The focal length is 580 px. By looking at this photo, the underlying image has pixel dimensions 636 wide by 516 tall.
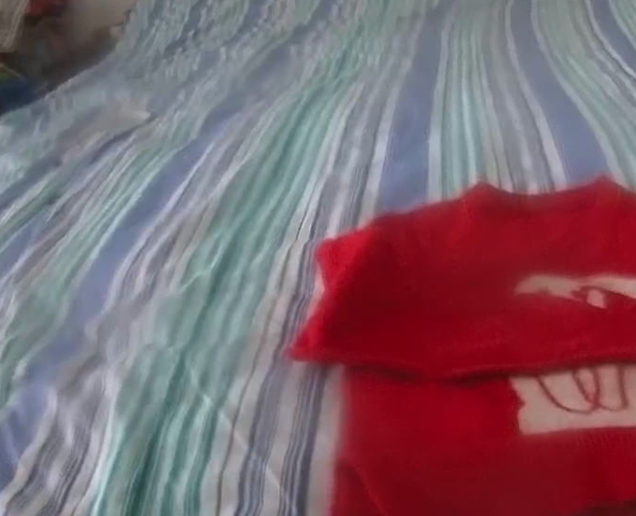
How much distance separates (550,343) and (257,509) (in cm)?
23.1

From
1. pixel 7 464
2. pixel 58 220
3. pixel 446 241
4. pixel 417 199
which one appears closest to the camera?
pixel 7 464

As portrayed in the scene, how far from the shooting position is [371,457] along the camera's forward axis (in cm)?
33.6

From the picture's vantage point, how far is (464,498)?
0.950 ft

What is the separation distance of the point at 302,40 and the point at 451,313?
979 millimetres

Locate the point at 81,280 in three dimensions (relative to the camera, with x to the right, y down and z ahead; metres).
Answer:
(-0.253, 0.013, 0.585)

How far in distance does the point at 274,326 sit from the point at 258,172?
0.285 m

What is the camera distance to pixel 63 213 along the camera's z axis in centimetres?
74.2

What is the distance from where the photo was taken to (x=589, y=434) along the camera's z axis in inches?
11.93

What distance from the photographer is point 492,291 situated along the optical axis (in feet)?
1.462

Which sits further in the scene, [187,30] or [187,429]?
[187,30]

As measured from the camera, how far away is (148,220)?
0.654m

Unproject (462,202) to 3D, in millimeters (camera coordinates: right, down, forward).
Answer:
(136, -57, 541)

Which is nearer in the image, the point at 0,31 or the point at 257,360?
the point at 257,360

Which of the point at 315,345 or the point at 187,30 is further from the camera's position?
the point at 187,30

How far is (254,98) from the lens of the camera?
0.941 meters

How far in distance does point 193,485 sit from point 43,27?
217.9cm

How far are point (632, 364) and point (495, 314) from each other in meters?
0.110

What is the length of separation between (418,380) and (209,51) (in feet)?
3.794

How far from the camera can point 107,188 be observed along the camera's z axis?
76.9 cm

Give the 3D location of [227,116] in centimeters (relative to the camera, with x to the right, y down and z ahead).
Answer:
(-14.5, -22.9, 89.6)

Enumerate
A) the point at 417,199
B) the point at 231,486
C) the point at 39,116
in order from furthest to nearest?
the point at 39,116 → the point at 417,199 → the point at 231,486

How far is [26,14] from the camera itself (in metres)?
1.830
